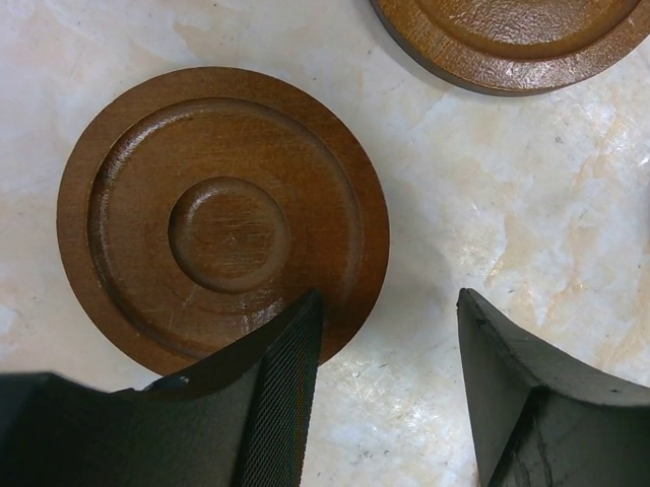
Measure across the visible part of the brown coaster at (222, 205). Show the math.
Real size ~ 10.8 cm
Edge pixels: (58, 231), (384, 204)
Size in the image = sqrt((384 - 58)**2 + (231 - 204)**2) = 327 px
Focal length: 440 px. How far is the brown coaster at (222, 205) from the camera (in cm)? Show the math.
Distance = focal length * real size / size in the image = 440 * 10.8 / 327 = 14.5 cm
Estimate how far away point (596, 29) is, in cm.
14.0
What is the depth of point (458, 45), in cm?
13.9
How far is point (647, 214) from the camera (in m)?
0.163
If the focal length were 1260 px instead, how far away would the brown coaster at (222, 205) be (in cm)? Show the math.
Distance = focal length * real size / size in the image = 1260 * 10.8 / 327 = 41.6 cm
